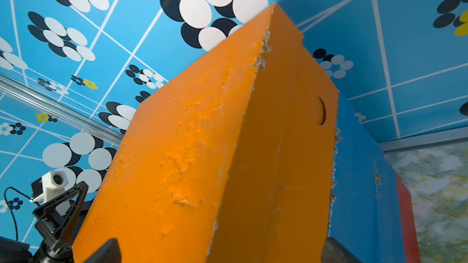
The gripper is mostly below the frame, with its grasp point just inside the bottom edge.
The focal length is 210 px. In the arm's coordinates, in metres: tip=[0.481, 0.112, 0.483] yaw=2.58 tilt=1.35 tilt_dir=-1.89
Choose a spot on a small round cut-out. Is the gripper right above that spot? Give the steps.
Small round cut-out: pixel (321, 110)
Spot straight below the gripper: (229, 255)
Offset right in the picture ≈ 0.050 m
Offset up in the picture ≈ 0.121 m
Picture right, in the arm's axes = (cos(yaw), sin(yaw)) = (cos(2.58), sin(2.58)) = (-0.846, 0.533)
Picture up, in the arm's axes = (-sin(yaw), cos(yaw)) = (-0.533, -0.846)
Move = offset right × picture right + offset up × picture up = 0.050 × (-0.846, 0.533) + 0.121 × (-0.533, -0.846) = (-0.107, -0.076) m
New position = tip + move = (0.481, 0.112) + (-0.107, -0.076) = (0.374, 0.036) m
Distance to move = √((-0.107)² + (-0.076)²) = 0.131 m
Lined up (within 0.02 m)? 0.131 ≥ 0.02, so no
